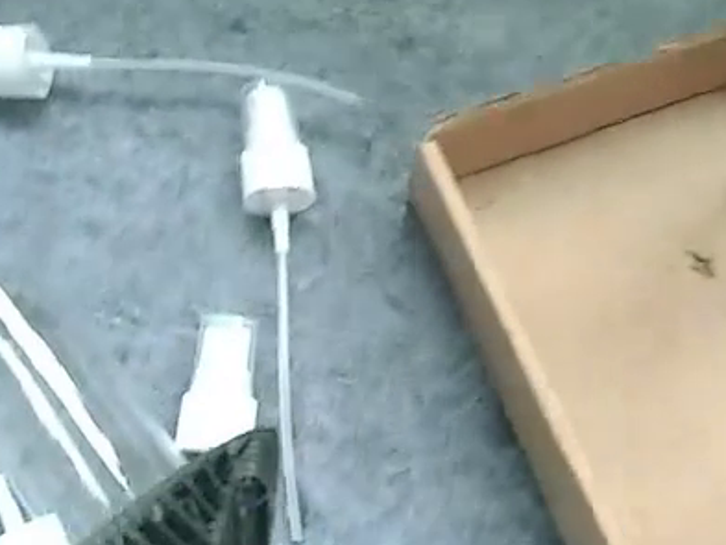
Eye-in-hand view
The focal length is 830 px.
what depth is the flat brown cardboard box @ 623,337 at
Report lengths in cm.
27.5
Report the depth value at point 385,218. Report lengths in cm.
28.6
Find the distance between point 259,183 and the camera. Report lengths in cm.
26.6
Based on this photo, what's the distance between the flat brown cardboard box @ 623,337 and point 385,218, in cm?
8.8
